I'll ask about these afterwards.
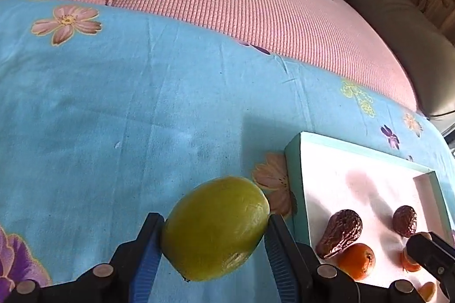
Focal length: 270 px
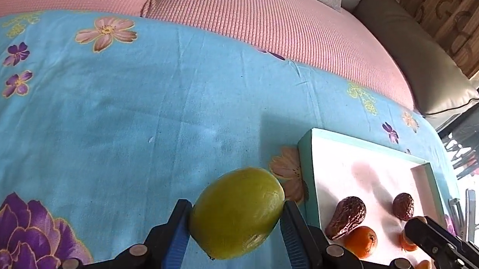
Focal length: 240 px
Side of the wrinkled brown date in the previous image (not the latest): right.
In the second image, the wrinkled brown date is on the right.
